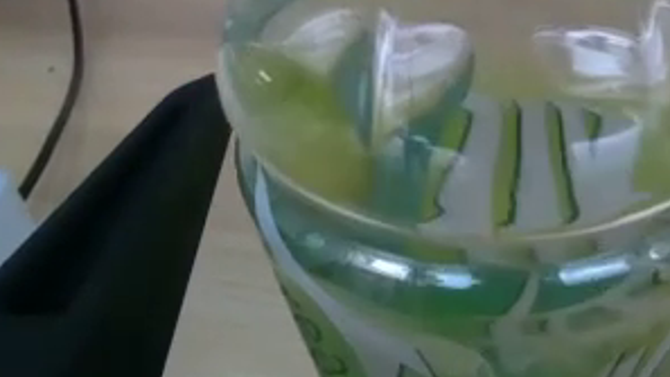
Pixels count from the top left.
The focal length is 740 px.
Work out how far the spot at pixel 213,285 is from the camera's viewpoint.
About 0.312 m

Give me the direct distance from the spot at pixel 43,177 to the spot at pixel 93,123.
About 0.045 m

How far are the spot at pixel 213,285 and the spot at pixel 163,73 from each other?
About 0.178 m

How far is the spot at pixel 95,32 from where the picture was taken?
About 0.495 m

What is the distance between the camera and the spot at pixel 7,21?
About 0.517 m

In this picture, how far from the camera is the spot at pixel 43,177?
About 0.386 m

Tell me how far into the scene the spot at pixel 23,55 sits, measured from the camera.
About 0.484 m

